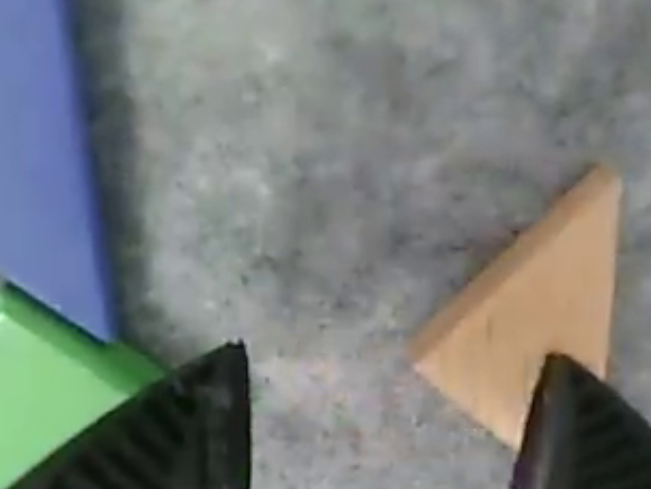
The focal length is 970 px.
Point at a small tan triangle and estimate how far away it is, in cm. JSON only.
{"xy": [542, 298], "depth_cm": 12.1}
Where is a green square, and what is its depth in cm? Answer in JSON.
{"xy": [18, 382], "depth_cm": 12.0}
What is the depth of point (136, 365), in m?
0.13
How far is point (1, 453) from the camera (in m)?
0.12
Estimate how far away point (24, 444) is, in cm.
12.4
